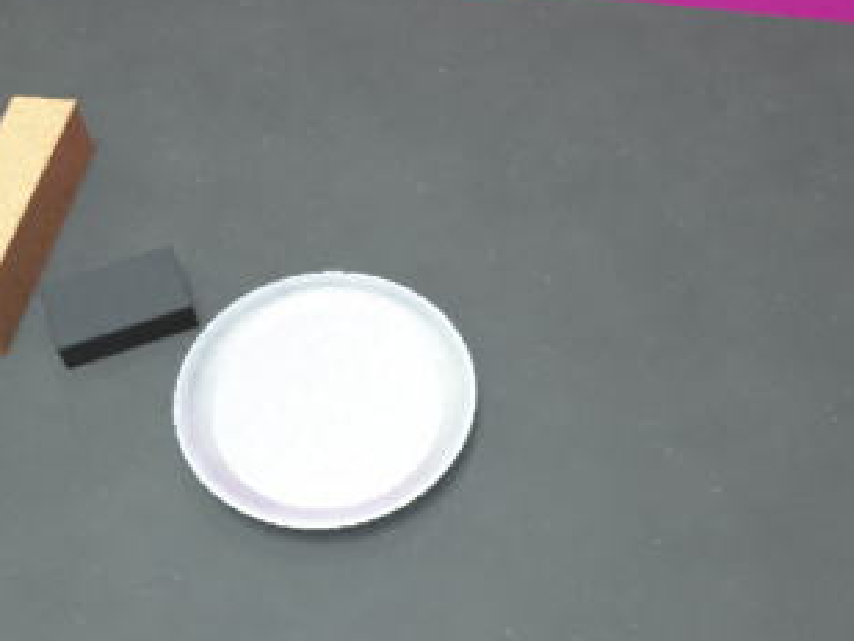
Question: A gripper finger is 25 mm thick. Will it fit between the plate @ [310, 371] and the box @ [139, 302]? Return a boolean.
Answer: false

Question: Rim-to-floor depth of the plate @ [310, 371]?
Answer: approximately 13 mm

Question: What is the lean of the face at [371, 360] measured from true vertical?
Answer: approximately 90°

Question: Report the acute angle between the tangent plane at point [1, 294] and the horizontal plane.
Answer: approximately 89°

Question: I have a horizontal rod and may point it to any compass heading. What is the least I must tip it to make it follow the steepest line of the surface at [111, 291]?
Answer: approximately 0°

